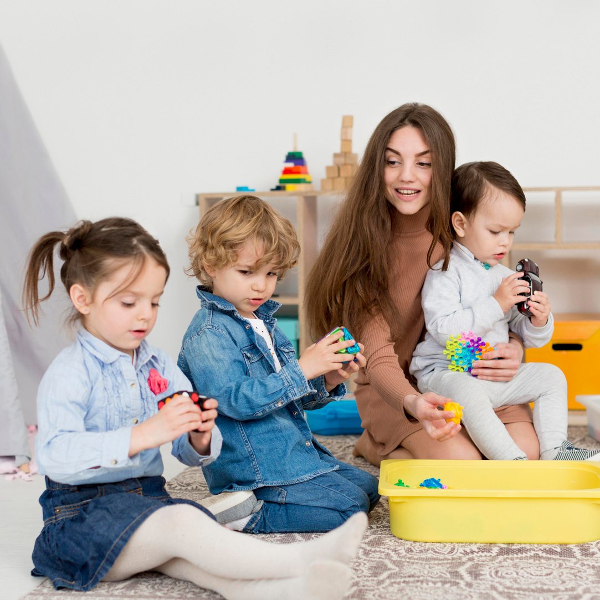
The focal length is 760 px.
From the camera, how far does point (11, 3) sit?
3330mm

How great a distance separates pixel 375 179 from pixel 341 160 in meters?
1.23

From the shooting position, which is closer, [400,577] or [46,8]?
[400,577]

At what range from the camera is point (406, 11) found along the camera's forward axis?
308cm

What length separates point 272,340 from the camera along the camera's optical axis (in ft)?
5.18

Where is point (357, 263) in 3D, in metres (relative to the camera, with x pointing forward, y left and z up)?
(1.76, -0.13, 0.08)

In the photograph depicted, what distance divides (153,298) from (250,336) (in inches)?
11.1

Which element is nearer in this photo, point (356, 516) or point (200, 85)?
point (356, 516)

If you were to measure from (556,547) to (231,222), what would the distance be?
2.76 ft

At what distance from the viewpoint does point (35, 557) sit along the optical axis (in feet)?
4.16

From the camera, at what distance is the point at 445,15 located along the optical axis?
3061mm

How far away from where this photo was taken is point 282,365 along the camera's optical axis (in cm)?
158

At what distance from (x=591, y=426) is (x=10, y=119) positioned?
82.1 inches

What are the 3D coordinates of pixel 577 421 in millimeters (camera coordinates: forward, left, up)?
(2469, -903, -397)

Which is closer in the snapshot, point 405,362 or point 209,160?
point 405,362

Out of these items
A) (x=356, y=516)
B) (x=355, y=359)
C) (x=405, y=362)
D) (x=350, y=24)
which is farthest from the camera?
(x=350, y=24)

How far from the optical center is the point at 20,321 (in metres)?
2.52

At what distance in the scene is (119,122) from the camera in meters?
3.34

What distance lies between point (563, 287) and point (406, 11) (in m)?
1.29

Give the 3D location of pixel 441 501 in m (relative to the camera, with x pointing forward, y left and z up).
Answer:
(1.37, -0.26, -0.36)

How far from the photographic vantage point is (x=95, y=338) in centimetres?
127

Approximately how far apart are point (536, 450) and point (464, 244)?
0.51 m

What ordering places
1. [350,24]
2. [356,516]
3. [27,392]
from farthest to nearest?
[350,24] → [27,392] → [356,516]
